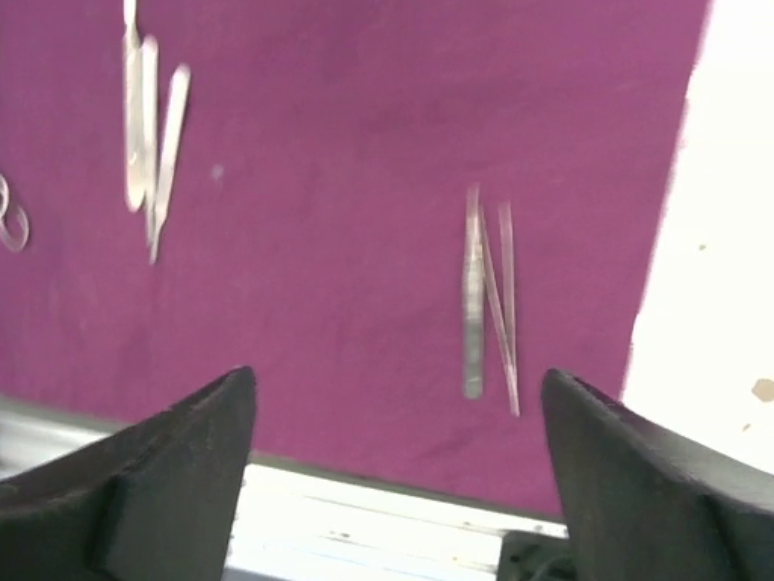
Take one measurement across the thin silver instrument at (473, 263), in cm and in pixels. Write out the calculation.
Actual size ~ 13.1 cm
Endpoints: (473, 188), (473, 398)
Size in the image = 398 - 188 = 210 px
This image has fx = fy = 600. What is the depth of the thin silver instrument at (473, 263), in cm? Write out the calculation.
Depth = focal length * actual size / size in the image = 600 * 13.1 / 210 = 37.4 cm
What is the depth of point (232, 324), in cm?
40.0
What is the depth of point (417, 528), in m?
0.411
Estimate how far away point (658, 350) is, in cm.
35.1
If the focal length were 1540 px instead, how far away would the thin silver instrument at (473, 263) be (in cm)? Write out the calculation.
Depth = focal length * actual size / size in the image = 1540 * 13.1 / 210 = 96.1 cm
